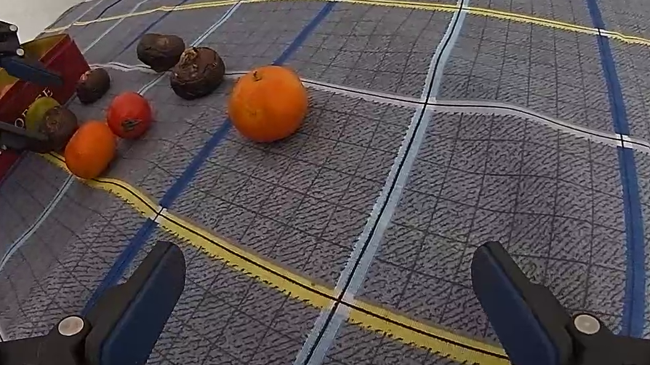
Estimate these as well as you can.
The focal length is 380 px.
### Measuring horizontal pixel position from the image's left edge, is the red fruit at [130, 112] farther from that edge than the orange fruit at [267, 104]?
A. no
B. yes
A

### Would moving the gripper leftward in the image take it from the orange fruit at [267, 104] toward the red fruit at [130, 112]?
A. no
B. yes
B

